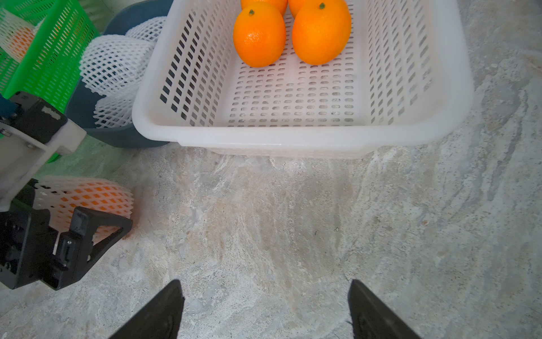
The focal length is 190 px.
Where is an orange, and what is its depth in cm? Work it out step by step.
Position in the image: (322, 24)
Endpoints: (291, 32), (350, 32)
Size in the image = 350 - 291 = 59 px
Actual size ≈ 7.4 cm
Depth = focal length · actual size / size in the image = 190 · 7.4 / 59 = 23.8 cm
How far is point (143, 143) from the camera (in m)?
0.281
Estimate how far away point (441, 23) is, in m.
0.141
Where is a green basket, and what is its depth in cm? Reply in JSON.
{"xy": [46, 75], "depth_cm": 32.1}
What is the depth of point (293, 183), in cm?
23.7
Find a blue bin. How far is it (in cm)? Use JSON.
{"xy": [123, 137], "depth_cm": 26.6}
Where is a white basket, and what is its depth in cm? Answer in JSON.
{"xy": [392, 93], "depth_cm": 18.7}
